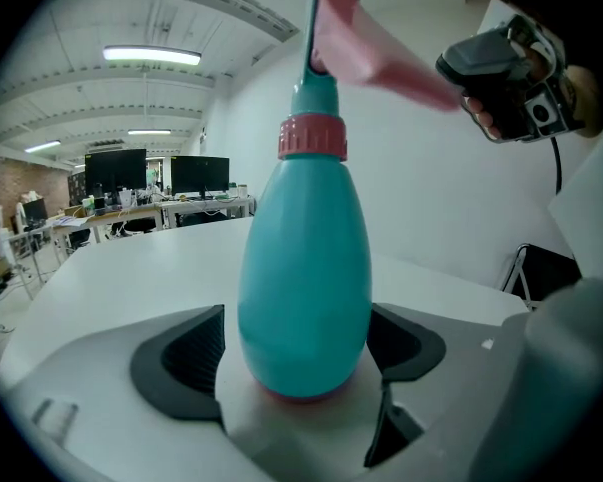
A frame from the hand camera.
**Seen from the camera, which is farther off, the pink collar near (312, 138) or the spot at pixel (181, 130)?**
spot at pixel (181, 130)

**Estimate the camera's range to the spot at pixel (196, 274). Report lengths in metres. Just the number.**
0.197

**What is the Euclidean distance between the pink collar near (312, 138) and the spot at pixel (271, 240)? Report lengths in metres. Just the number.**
0.059

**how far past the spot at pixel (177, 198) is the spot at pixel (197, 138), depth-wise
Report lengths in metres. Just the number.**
1.878

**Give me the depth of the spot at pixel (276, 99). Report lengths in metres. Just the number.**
1.143

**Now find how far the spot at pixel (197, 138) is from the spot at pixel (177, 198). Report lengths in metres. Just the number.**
3.394

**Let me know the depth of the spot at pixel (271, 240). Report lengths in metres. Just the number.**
0.075

